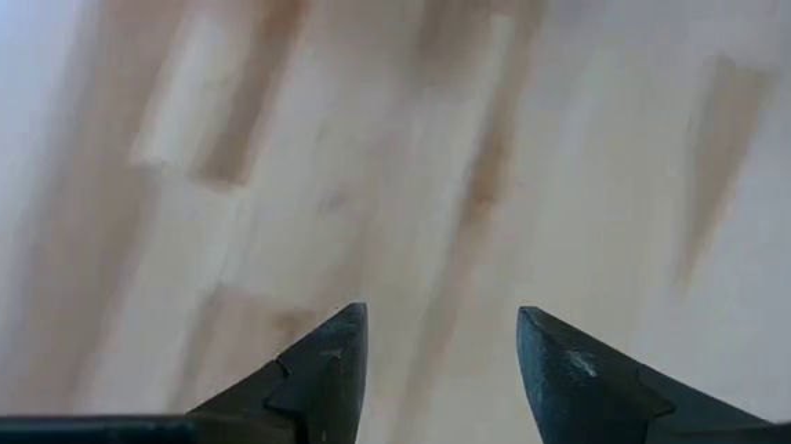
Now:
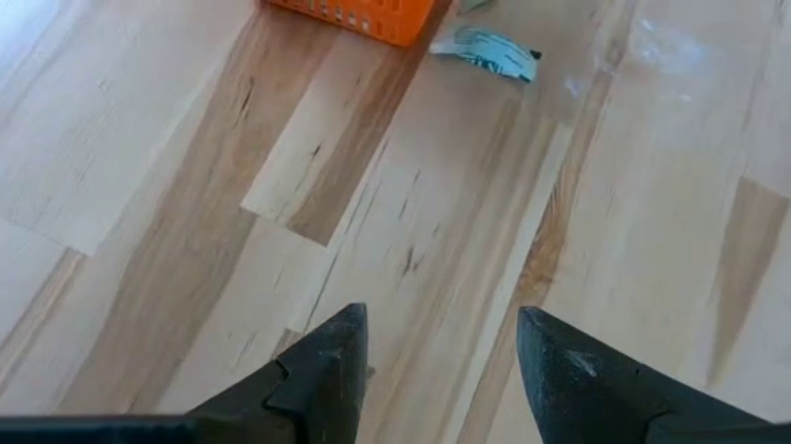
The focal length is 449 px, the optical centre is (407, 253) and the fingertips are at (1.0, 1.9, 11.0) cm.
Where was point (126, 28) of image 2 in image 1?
out of view
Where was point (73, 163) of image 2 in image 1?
out of view
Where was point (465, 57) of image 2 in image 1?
out of view
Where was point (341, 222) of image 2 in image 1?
[254, 160]
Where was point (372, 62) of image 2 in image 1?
out of view
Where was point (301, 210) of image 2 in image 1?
[207, 151]
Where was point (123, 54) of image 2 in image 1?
out of view
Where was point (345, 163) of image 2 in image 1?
[251, 92]
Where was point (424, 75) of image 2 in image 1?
out of view
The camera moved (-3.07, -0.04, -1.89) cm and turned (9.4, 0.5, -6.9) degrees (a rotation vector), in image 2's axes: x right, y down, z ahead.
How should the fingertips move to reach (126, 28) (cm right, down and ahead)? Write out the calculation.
Same point in image 1: out of view, so can't triangulate
Depth by eye ≈ 21.2 cm
Right of the camera ≈ -13.5 cm
Down from the camera ≈ -10.8 cm
From the fingertips = (right, down, depth) - fingertips = (-13.5, -10.8, 21.2) - (1.0, 1.9, 11.0) = (-14.5, -12.7, 10.2) cm
Between the fingers? no
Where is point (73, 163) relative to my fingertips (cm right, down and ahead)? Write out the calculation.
Same point in image 1: out of view, so can't triangulate
Depth by eye ≈ 19.6 cm
Right of the camera ≈ -14.8 cm
Down from the camera ≈ -4.0 cm
From the fingertips = (right, down, depth) - fingertips = (-14.8, -4.0, 19.6) - (1.0, 1.9, 11.0) = (-15.8, -5.9, 8.6) cm
Between the fingers? no
